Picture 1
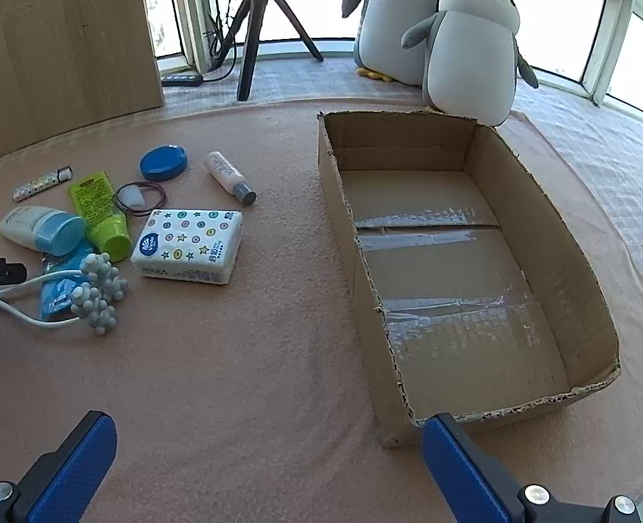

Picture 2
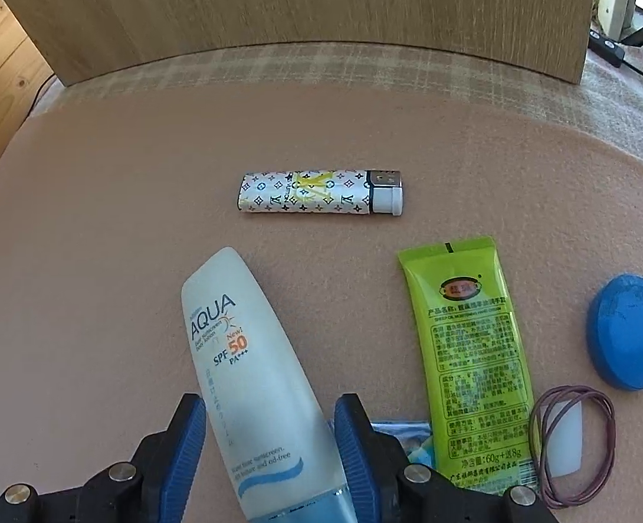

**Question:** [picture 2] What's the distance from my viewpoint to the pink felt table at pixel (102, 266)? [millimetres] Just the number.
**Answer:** 205

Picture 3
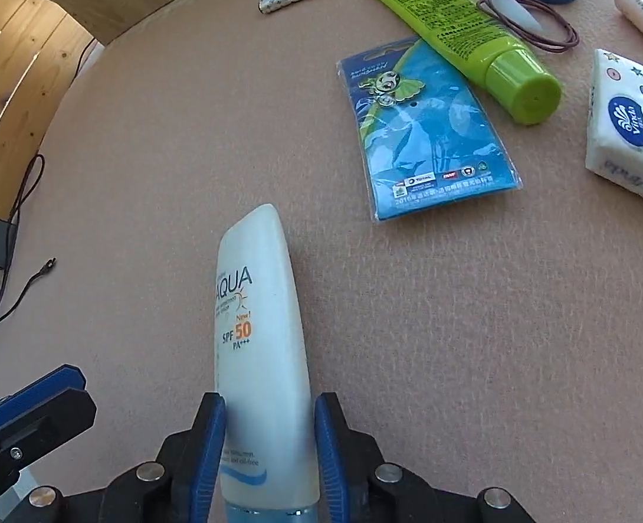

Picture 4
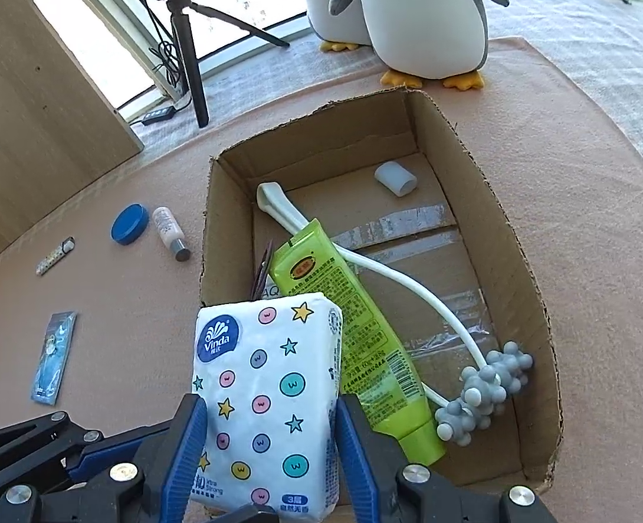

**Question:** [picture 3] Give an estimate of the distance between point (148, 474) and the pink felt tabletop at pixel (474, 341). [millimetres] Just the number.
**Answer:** 108

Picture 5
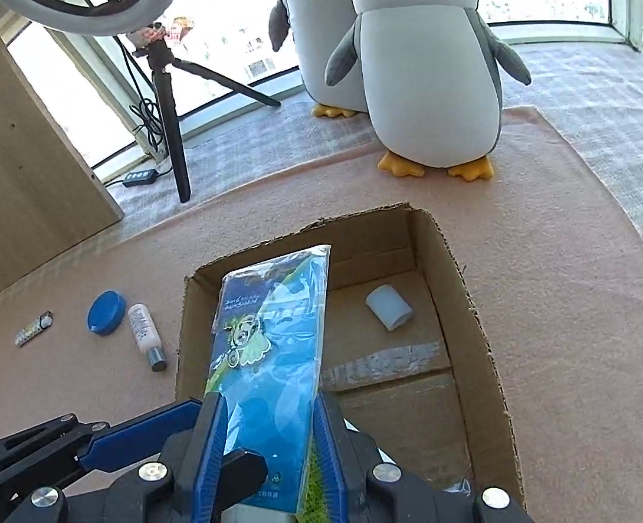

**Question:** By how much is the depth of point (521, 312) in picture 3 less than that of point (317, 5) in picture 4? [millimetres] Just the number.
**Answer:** 268

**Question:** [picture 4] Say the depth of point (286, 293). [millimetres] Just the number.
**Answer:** 216

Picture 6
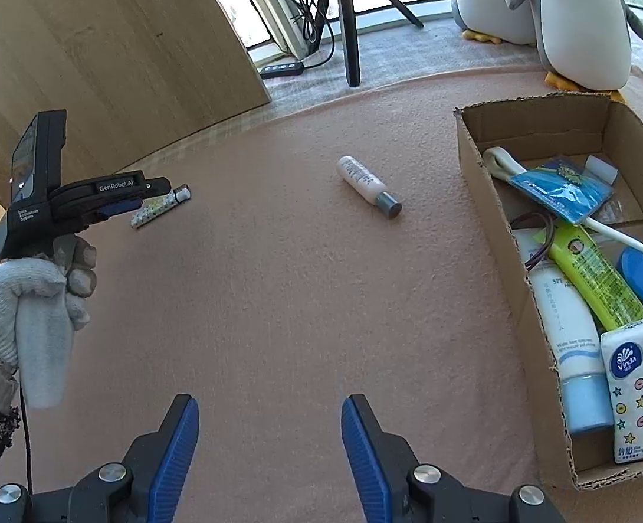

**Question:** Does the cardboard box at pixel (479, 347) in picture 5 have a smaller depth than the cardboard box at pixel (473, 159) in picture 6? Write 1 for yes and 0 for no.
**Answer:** 1

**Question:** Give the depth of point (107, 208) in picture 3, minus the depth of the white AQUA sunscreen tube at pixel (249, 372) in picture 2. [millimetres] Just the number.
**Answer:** 125

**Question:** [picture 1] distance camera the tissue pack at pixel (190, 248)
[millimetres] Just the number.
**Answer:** 246

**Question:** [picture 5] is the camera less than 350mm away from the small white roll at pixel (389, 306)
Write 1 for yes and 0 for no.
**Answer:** 1

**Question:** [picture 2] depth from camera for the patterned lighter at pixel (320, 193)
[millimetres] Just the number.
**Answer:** 172

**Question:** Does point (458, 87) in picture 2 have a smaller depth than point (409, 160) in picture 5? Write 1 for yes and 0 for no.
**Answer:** 1

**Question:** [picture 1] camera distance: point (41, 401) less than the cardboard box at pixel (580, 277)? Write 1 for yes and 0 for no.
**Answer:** 1

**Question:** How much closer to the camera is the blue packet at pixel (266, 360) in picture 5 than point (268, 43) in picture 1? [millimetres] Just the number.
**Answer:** 425

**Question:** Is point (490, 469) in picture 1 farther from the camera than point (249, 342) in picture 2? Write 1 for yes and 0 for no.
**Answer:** 0

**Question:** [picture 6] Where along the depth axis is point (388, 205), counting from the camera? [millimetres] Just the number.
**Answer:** 285

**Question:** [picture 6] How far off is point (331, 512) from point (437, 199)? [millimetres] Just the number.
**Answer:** 246

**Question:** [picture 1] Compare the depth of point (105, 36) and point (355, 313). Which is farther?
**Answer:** point (105, 36)

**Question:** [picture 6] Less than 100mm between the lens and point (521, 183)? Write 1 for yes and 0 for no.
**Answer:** 0

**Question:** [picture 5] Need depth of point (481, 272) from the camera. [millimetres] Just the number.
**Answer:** 255

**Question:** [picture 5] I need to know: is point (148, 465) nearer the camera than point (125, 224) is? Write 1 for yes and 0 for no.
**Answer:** 1

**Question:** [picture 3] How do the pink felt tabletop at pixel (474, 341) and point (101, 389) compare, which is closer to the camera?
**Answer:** pink felt tabletop at pixel (474, 341)

